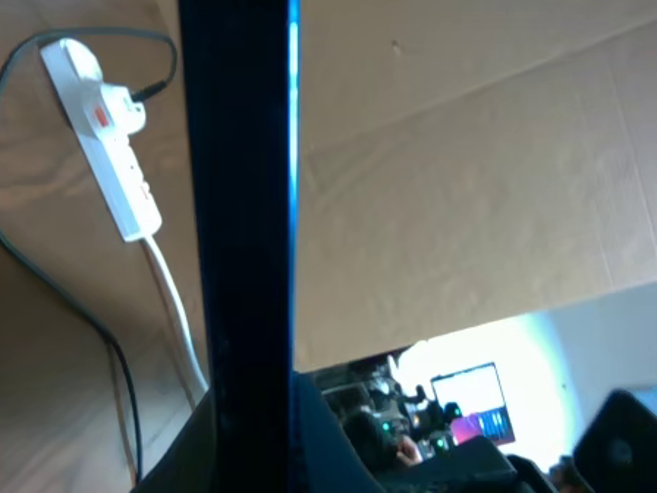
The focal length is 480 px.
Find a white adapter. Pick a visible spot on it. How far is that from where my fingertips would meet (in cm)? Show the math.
Where the fingertips would meet: pixel (265, 398), depth ≈ 9.5 cm
White adapter: pixel (106, 113), depth ≈ 44.4 cm
Ahead = object depth - fingertip depth = 44.4 - 9.5 = 34.9 cm
Right of the fingertips ≈ -15.2 cm
Down from the fingertips ≈ -14.2 cm
Total distance = sqrt(ahead^2 + right^2 + down^2) = sqrt(34.9^2 + (-15.2)^2 + (-14.2)^2) = 40.6 cm
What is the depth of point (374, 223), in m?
0.896
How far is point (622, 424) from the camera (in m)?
0.163
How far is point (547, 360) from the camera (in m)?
3.151
